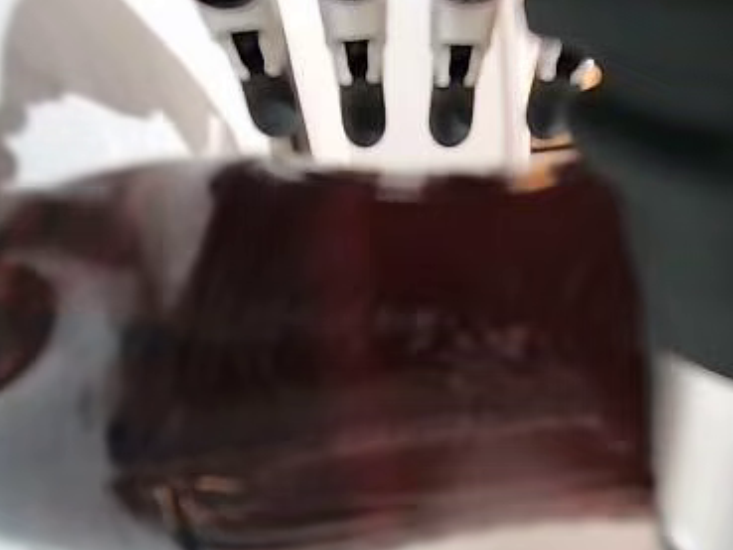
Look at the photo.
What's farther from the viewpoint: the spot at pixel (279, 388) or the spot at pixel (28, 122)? The spot at pixel (28, 122).
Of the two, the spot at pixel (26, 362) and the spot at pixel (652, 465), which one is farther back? The spot at pixel (26, 362).
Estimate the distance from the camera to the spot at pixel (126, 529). 9.7 centimetres.
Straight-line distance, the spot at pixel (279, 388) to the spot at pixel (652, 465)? 5.4 centimetres.
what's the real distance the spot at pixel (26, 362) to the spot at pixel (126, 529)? 3.1 centimetres.
